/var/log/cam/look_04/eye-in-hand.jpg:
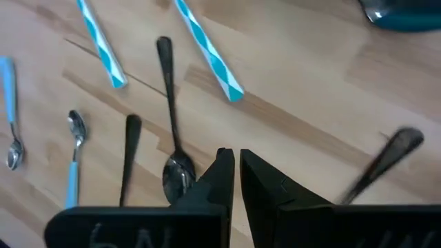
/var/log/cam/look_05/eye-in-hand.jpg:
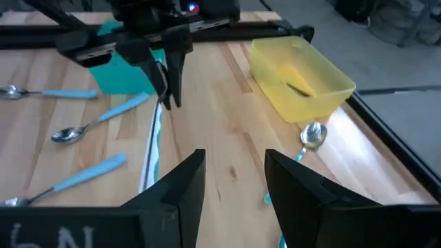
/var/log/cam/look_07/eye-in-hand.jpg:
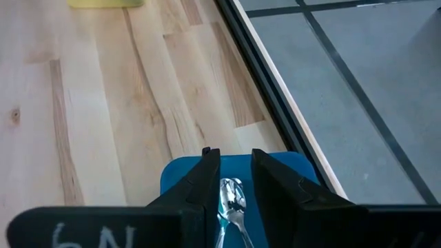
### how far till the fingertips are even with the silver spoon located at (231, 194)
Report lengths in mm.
Roughly 81 millimeters.

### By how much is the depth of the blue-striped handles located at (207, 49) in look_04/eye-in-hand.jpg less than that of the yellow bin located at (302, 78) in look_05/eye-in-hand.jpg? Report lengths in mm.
293 millimeters.

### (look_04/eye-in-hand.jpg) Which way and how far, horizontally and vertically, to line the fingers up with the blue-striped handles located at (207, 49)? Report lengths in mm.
Left by 22 millimeters / up by 47 millimeters.

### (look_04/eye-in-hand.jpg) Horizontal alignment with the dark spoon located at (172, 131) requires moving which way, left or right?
Left.

